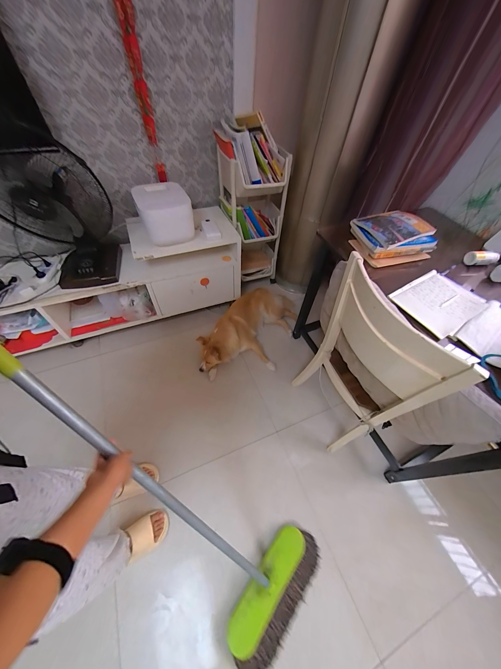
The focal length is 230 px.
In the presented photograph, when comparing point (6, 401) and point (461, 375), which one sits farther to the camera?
point (6, 401)

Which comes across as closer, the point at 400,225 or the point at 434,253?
the point at 400,225

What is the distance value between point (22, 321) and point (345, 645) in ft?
6.005

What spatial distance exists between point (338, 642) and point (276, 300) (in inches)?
57.76

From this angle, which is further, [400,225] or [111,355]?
[111,355]

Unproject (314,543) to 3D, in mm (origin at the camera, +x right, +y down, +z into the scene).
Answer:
(248, 803, 896)

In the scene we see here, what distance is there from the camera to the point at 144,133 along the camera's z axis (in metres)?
1.168

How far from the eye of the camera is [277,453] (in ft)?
3.550

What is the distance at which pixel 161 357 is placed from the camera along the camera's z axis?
143.3 cm

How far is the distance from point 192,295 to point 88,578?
1.194 metres

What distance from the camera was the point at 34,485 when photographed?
0.548 metres

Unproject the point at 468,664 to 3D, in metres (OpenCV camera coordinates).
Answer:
(0.751, 1.135, 0.801)

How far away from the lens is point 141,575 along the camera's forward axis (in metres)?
0.835

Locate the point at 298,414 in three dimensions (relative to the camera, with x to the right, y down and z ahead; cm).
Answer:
(24.9, 41.4, 120.6)

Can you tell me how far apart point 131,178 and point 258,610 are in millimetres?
1945

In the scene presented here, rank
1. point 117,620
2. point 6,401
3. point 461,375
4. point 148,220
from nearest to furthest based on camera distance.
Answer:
point 461,375
point 117,620
point 148,220
point 6,401

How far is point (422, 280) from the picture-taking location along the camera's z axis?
756 mm

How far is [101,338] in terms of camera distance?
1450 mm

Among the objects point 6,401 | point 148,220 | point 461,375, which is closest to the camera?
point 461,375

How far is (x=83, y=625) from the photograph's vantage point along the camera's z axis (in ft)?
2.421

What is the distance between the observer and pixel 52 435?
1363 mm

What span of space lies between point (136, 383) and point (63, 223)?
2.773ft

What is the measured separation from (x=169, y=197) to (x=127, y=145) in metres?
0.350
